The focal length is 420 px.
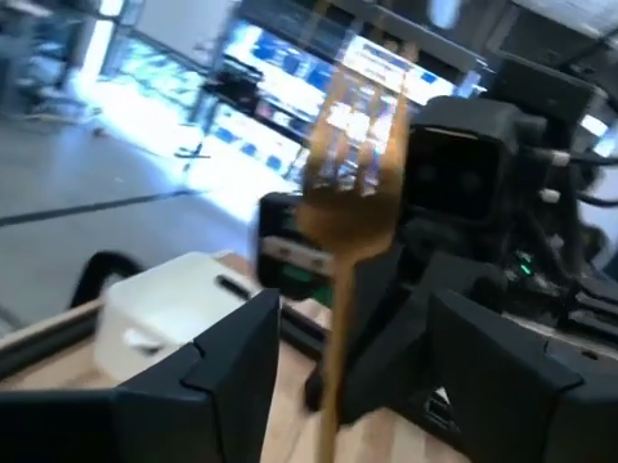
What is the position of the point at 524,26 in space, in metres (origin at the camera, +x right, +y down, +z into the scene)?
(1.900, -1.808, 3.624)

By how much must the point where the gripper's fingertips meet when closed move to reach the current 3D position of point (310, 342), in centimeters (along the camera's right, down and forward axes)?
(-0.9, 14.6, 51.2)

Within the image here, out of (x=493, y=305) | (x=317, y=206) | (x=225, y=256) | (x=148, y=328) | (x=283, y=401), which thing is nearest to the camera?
(x=317, y=206)

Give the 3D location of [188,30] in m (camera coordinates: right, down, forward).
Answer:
(-1.166, -1.954, 4.067)

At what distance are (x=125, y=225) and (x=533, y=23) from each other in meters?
3.721

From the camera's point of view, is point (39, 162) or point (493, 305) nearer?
point (493, 305)

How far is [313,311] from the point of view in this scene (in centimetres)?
74.6

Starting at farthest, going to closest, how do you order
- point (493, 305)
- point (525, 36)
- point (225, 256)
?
1. point (525, 36)
2. point (225, 256)
3. point (493, 305)

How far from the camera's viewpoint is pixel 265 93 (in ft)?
13.270

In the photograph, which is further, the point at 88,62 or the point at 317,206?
the point at 88,62

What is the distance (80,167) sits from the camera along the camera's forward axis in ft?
10.190

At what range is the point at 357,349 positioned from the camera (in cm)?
14.1

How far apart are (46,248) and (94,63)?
2.871 metres

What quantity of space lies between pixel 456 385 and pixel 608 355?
109 millimetres

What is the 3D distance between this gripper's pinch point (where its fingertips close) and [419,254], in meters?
0.091

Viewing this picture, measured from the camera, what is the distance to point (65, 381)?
1.265ft

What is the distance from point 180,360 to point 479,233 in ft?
0.517

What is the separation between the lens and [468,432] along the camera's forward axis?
0.084m

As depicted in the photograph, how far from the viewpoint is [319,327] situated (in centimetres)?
67.7

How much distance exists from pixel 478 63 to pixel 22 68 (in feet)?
12.396

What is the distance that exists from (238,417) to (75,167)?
11.376 ft

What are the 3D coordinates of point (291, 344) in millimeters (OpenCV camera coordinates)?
(-26, 168, 620)

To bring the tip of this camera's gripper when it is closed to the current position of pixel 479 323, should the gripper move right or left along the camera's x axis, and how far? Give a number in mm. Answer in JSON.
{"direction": "right", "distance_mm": 22}

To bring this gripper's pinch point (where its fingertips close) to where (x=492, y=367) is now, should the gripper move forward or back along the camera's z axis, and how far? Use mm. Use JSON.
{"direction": "back", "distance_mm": 35}

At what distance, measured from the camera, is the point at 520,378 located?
0.065 meters

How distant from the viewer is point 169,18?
4.078 m

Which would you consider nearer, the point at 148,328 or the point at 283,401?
the point at 148,328
